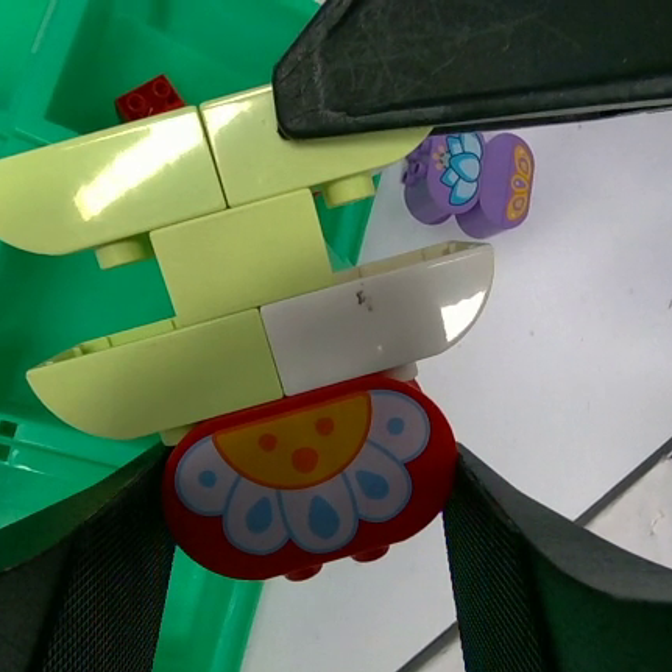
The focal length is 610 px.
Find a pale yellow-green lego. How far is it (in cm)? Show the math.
Pixel: (251, 256)
Edge pixels: (165, 280), (321, 236)
Size in pixels = √((321 − 165)² + (280 − 236)²) = 162 px
True size ≈ 3.1 cm
Depth = focal length × true size / size in pixels = 610 × 3.1 / 162 = 11.7 cm
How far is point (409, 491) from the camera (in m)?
0.13
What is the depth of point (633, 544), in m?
0.46
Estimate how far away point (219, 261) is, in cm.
11.8
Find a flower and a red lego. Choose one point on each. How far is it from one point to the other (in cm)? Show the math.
Flower: at (300, 476), depth ≈ 12.7 cm
Red lego: at (155, 97), depth ≈ 32.4 cm
Gap in the image plane ≈ 19.3 cm
Depth gap = 32.4 − 12.7 = 19.7 cm
Distance = √(gap in the image plane² + depth gap²) = √(19.3² + 19.7²) = 27.6 cm
